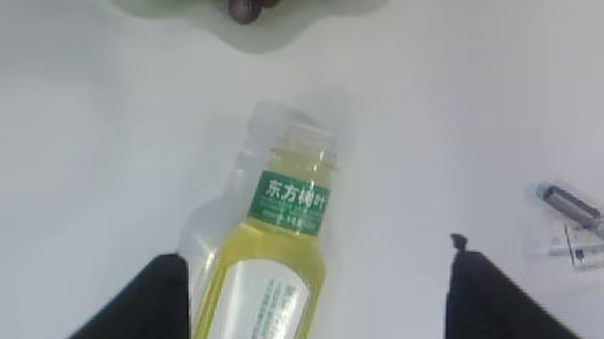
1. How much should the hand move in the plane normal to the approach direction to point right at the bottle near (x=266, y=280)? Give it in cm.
It's 2.4 centimeters to the left and 12.2 centimeters down.
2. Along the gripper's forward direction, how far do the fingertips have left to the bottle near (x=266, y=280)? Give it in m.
0.186 meters more.
